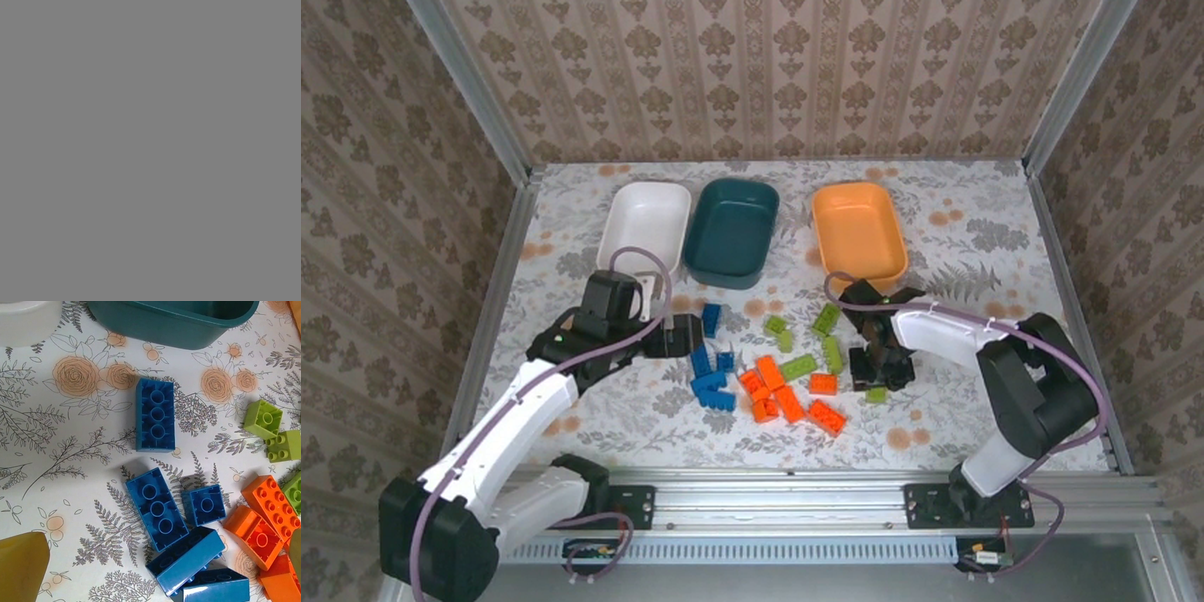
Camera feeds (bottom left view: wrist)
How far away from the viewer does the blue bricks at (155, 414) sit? 22.5 cm.
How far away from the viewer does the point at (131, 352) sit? 24.6 cm.
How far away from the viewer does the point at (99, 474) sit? 21.8 cm.
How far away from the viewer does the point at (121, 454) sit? 22.7 cm.
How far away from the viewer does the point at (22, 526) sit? 19.6 cm.
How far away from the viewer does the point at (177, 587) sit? 19.0 cm.
